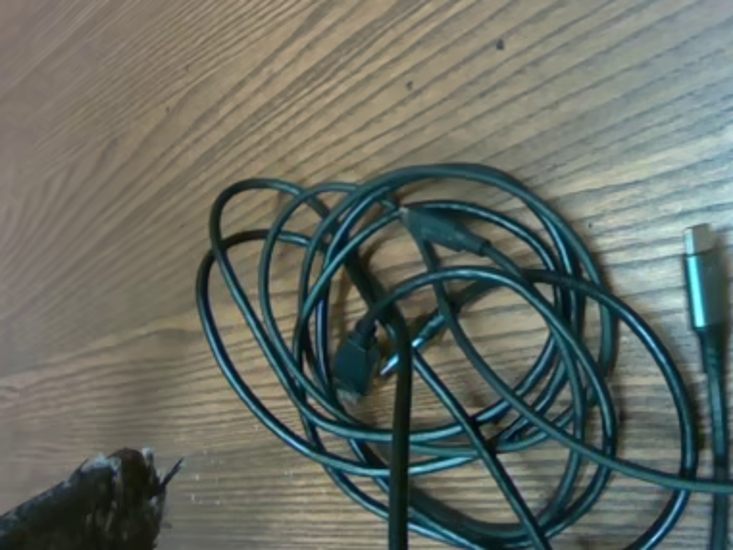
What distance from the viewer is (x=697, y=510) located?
0.176m

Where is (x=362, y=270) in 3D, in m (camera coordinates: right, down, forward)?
(-0.001, -0.002, 0.264)

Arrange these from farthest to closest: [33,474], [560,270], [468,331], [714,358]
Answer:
[33,474] → [468,331] → [560,270] → [714,358]

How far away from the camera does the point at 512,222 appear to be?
0.215 meters

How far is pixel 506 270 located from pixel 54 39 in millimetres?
400

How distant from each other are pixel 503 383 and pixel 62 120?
377 mm

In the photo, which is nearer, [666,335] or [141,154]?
[666,335]

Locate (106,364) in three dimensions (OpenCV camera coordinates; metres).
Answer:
(-0.152, 0.053, 0.399)

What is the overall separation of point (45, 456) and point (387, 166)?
12.90 inches

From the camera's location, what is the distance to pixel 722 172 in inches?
6.82

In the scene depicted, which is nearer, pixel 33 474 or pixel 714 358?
pixel 714 358

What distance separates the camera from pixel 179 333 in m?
0.350

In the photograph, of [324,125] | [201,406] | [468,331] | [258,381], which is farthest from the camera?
[201,406]

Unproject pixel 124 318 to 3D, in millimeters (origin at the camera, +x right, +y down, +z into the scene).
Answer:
(-139, 25, 388)

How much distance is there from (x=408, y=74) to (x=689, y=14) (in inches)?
4.39

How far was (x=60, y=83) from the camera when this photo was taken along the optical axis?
45.5 centimetres

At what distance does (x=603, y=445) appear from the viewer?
190 mm

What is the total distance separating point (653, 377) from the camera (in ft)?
0.608

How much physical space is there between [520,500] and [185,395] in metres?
0.204

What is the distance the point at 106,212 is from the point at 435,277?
26.4 centimetres

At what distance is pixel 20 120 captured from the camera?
493 mm

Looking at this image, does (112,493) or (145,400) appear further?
(145,400)

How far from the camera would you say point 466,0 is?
0.237 meters
